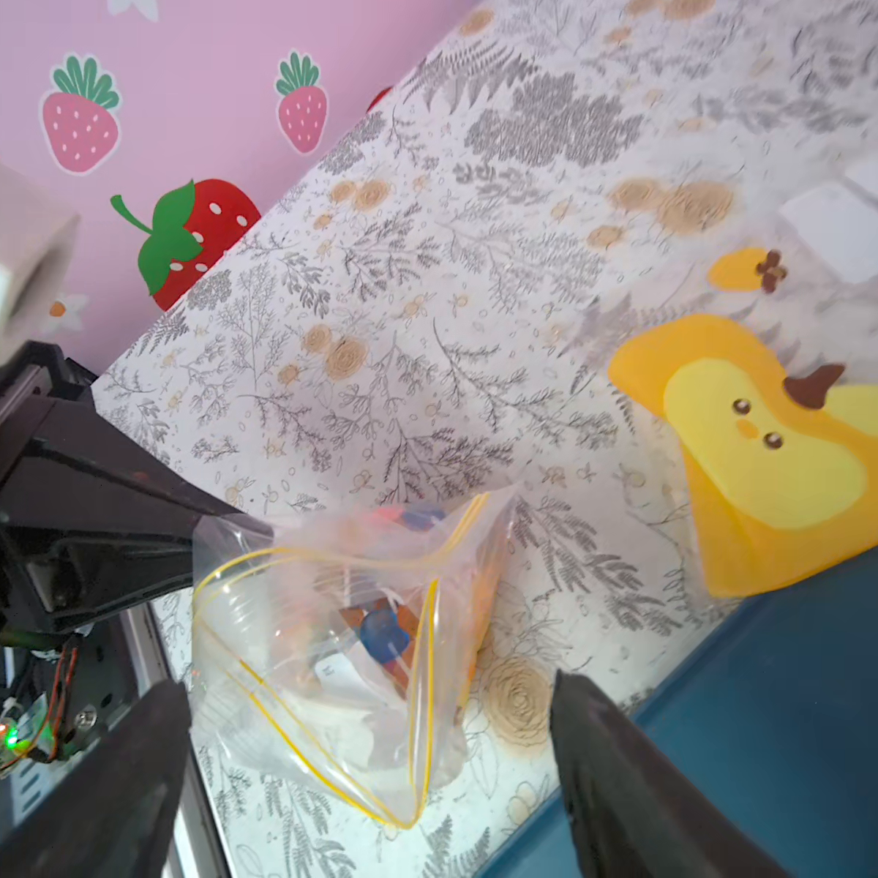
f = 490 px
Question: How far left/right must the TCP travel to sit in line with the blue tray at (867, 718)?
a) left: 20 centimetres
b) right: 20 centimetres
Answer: b

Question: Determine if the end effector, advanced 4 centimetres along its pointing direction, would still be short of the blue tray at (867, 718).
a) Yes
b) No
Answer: a

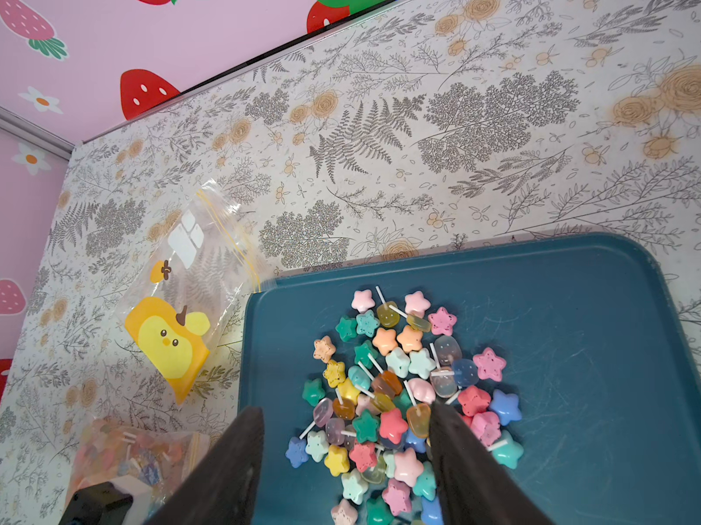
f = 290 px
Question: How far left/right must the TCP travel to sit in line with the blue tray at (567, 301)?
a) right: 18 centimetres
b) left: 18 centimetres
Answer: a

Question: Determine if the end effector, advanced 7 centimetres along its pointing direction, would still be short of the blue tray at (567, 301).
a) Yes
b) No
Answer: a

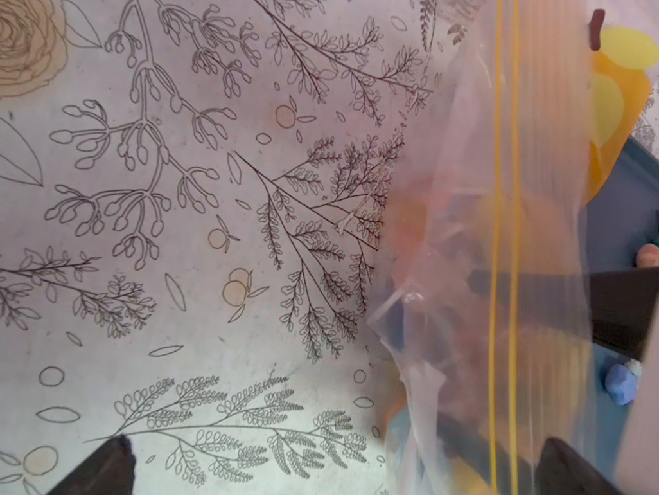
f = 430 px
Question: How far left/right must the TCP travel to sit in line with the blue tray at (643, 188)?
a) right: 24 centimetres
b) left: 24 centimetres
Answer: a

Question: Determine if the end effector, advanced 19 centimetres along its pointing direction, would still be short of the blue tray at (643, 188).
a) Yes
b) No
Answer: a

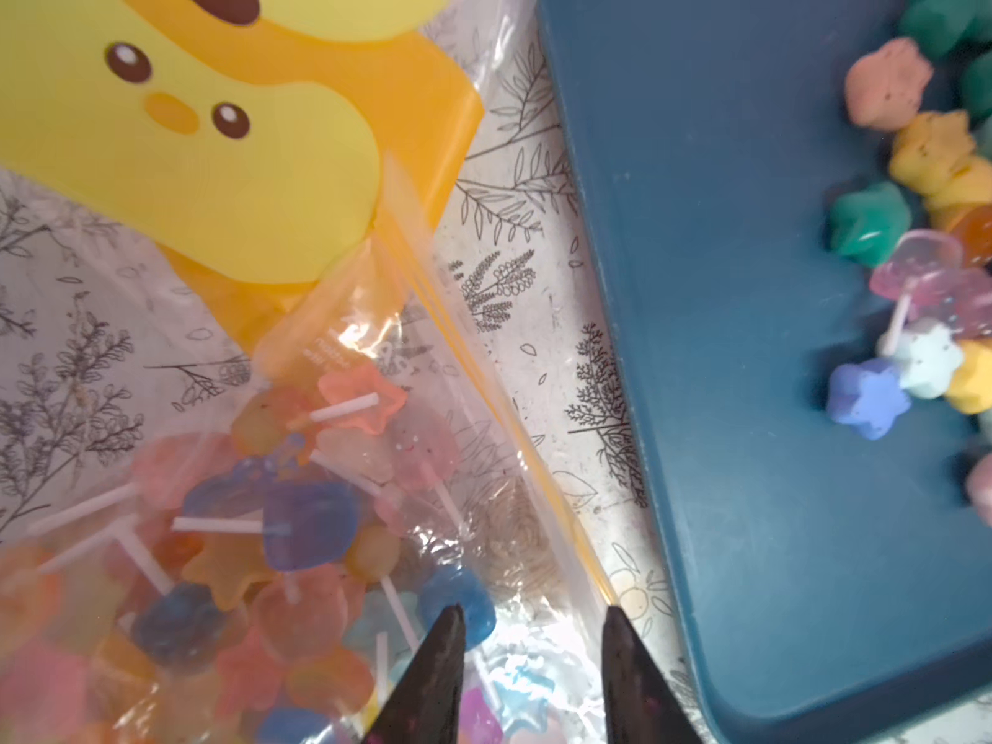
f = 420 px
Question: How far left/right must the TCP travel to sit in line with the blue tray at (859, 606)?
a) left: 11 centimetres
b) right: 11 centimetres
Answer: b

